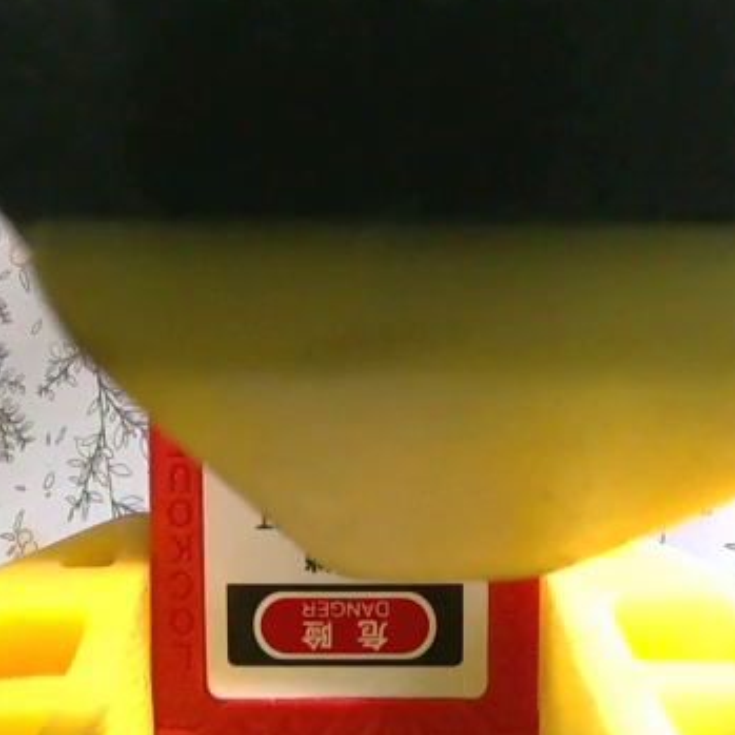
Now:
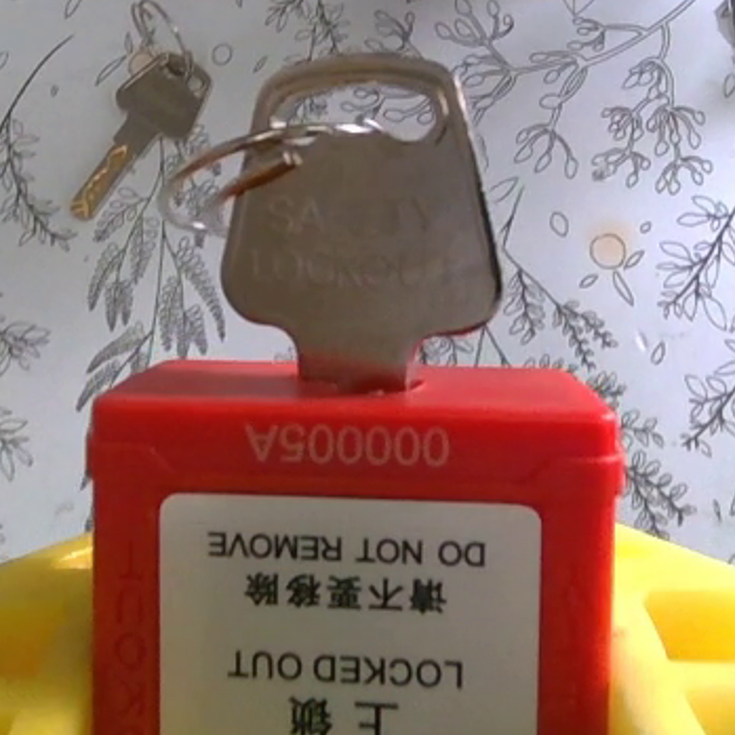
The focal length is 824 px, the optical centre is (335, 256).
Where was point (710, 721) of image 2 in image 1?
on the gripper
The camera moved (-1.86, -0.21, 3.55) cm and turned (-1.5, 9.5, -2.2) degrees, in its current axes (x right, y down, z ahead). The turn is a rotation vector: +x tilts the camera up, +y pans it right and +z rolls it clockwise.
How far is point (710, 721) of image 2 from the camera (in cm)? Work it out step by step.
Match in image 1: it moves with the camera, so can't triangulate
Depth ≈ 5.5 cm
